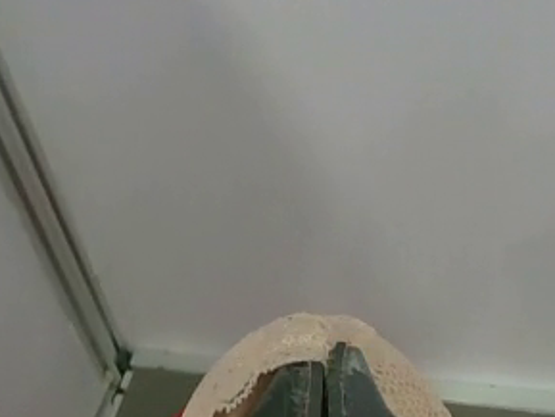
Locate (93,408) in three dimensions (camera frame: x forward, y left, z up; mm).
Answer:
(786, 193, -210)

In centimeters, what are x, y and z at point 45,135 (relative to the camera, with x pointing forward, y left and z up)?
(64.2, 19.2, 6.0)

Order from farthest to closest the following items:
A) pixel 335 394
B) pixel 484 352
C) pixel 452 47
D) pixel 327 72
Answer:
1. pixel 484 352
2. pixel 327 72
3. pixel 452 47
4. pixel 335 394

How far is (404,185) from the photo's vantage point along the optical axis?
0.592 m

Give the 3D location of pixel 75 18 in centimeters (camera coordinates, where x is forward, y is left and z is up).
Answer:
(55.8, 14.4, 13.5)

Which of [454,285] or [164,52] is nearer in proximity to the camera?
[164,52]

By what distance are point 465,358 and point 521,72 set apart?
0.317 metres

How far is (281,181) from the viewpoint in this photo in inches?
24.35

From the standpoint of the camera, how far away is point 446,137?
0.553 metres

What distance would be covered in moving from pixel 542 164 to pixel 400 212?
120 millimetres

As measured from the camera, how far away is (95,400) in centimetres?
79.2

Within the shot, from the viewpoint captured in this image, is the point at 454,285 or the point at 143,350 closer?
the point at 454,285

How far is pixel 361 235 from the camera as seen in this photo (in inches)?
25.13

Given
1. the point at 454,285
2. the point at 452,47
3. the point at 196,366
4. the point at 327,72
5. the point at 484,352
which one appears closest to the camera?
the point at 452,47

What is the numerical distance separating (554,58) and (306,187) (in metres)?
0.218

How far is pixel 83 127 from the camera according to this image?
2.059 feet

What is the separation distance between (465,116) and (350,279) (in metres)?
0.203

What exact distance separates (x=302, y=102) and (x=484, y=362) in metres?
0.328

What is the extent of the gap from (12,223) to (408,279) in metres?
0.344

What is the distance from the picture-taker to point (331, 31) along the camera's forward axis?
518 millimetres

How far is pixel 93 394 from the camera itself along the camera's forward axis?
2.597ft

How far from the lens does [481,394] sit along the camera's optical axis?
719mm

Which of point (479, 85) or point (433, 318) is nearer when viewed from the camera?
point (479, 85)
